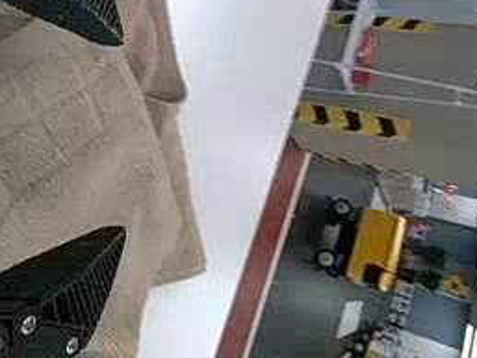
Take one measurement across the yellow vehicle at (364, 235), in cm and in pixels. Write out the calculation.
True span ~ 69.2 cm
Endpoints: (352, 280), (371, 210)
Apparent span = sqrt((371 - 352)**2 + (280 - 210)**2) = 73 px
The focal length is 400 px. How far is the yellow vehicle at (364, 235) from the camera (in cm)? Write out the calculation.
Distance = focal length * true span / apparent span = 400 * 69.2 / 73 = 379.2 cm
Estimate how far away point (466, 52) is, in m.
2.17
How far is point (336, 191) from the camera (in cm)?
433.8
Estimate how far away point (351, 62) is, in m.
2.05
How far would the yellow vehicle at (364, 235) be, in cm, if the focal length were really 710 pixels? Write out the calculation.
Distance = focal length * true span / apparent span = 710 * 69.2 / 73 = 673.0 cm
